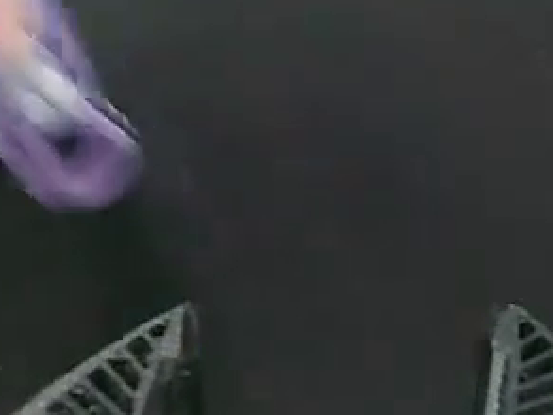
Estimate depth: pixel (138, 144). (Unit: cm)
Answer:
29.9
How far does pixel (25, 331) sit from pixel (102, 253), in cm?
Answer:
3.4
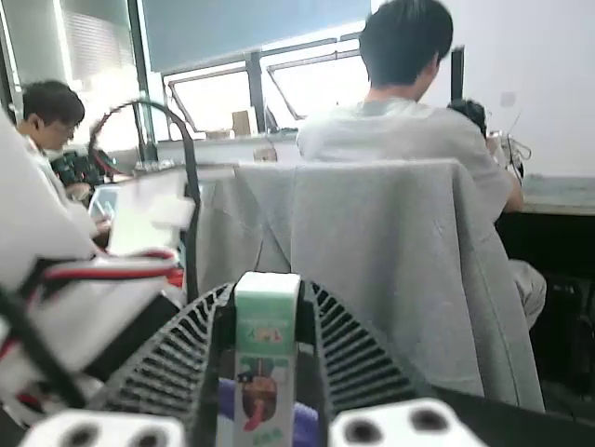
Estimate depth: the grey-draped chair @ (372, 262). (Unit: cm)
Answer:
57.3
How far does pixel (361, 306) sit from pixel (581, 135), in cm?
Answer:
136.5
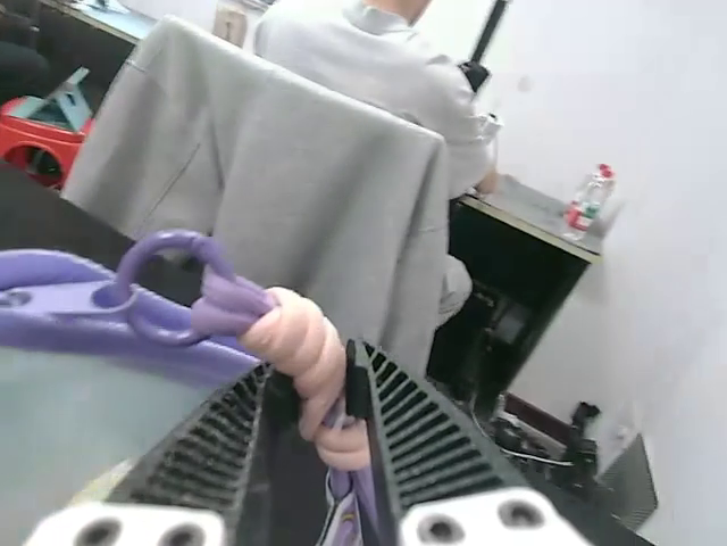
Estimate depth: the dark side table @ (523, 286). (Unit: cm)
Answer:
148.4
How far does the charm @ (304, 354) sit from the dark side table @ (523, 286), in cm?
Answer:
145.4
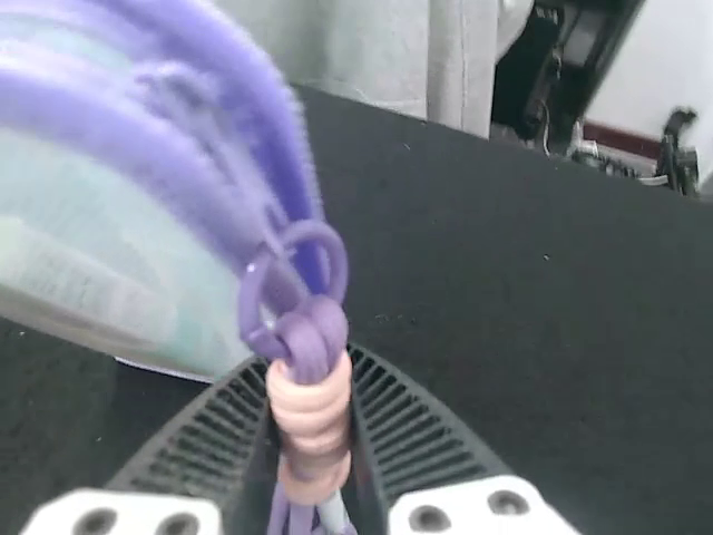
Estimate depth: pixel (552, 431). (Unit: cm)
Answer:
23.7
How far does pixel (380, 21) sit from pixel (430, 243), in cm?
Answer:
31.7
